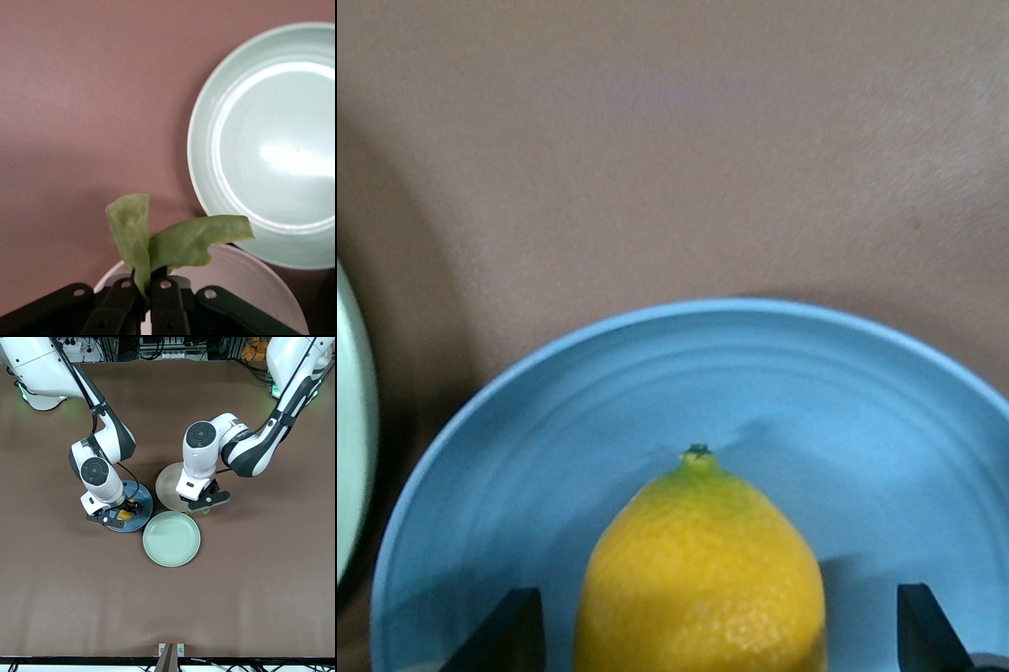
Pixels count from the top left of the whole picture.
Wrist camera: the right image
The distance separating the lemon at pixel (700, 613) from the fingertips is 46 mm.
